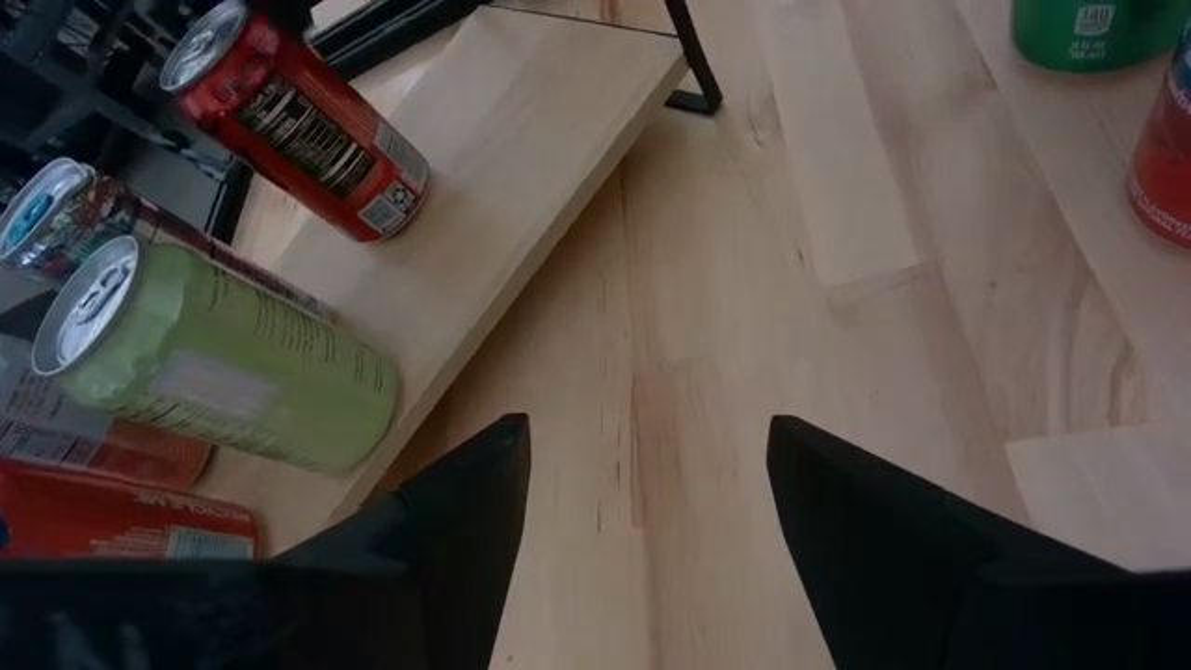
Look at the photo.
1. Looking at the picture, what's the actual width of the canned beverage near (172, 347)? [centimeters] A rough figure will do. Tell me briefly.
6 centimetres or so.
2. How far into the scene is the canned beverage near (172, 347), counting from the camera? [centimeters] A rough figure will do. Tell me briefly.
20 centimetres from the camera.
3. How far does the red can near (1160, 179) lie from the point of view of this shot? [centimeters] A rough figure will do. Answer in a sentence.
It's roughly 20 centimetres from the lens.
